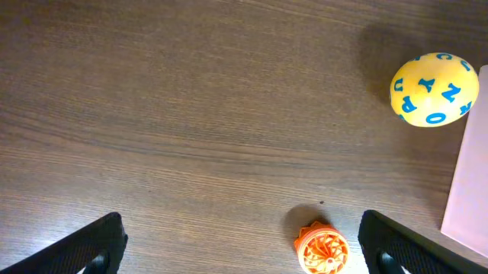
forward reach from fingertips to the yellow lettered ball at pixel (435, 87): 12.7 centimetres.
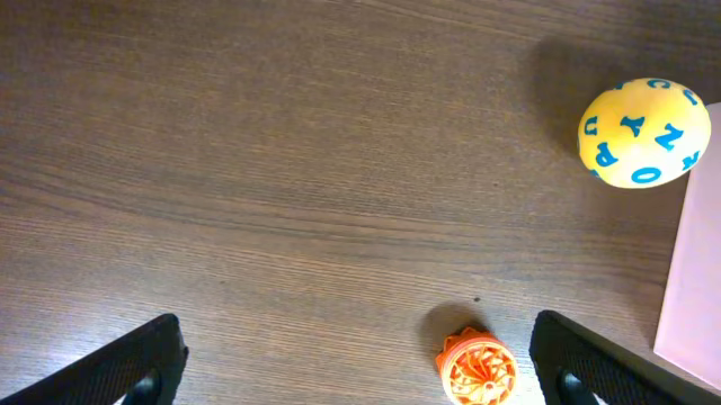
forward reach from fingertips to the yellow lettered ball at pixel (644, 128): 12.7 centimetres.
